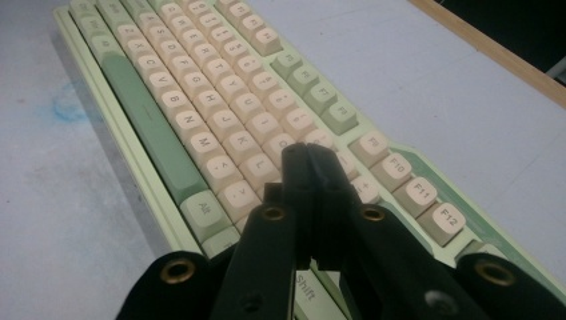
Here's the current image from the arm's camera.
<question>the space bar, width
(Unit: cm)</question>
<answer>Maybe 1.7 cm.</answer>
